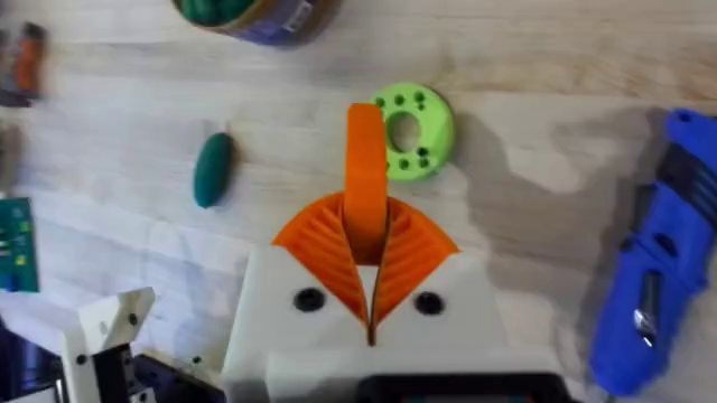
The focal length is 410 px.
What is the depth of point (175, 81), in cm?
51.8
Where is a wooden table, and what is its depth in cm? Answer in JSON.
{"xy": [560, 67], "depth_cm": 33.2}
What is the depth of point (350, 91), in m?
0.414
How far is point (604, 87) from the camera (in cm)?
32.0
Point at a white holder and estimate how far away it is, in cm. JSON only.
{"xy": [106, 335], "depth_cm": 32.9}
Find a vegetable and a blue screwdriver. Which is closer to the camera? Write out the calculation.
Vegetable: pixel (211, 168), depth ≈ 46.6 cm
Blue screwdriver: pixel (657, 258), depth ≈ 27.7 cm
Depths: 27.7 < 46.6
Closer: blue screwdriver
